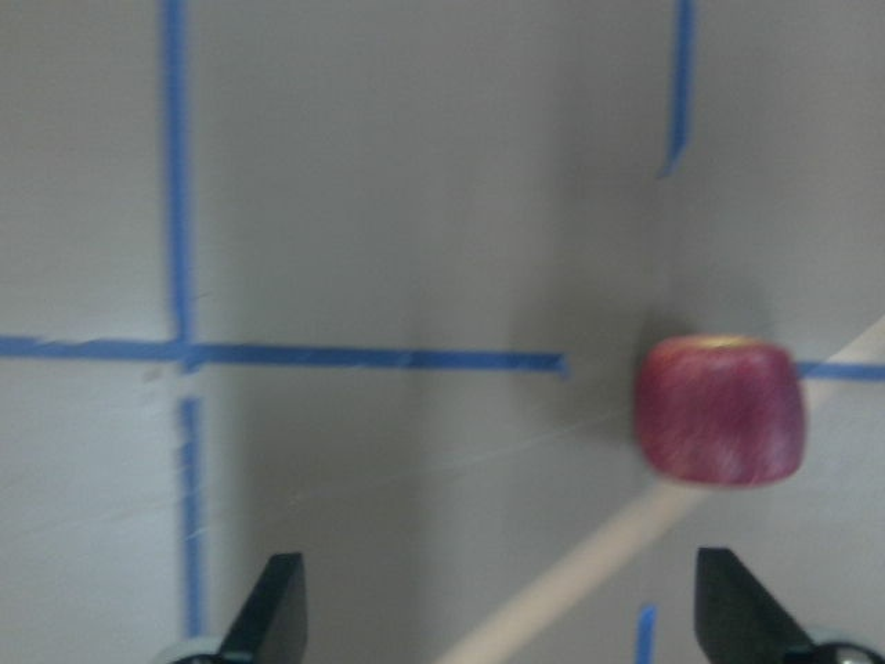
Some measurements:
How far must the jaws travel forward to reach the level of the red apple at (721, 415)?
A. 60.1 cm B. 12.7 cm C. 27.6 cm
B. 12.7 cm

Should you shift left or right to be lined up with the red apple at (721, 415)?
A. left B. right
B. right

